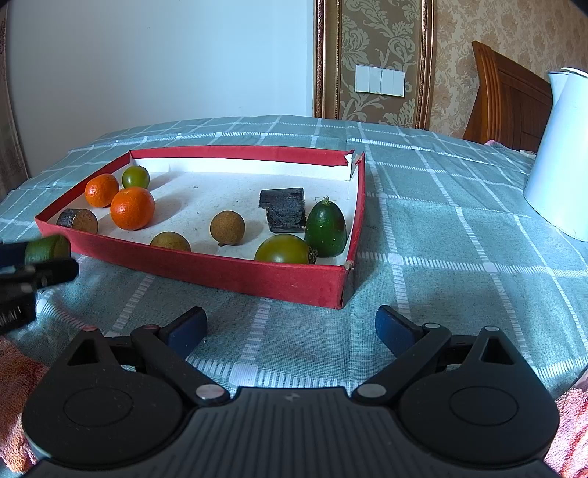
Carrying the white wall switch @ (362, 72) to the shallow red box @ (241, 170) means a horizontal move to the left in the frame.
the depth move for the green oval fruit @ (325, 234) to reach the white wall switch, relative to the camera, is farther
the green oval fruit @ (325, 234) is the destination; in depth from the camera, the shallow red box @ (241, 170) goes closer
The answer for where the green oval fruit @ (325, 234) is vertically in the image relative to the white wall switch is down.
Sliding the shallow red box @ (241, 170) over to the white wall switch would move it in the image in this vertical direction: up.
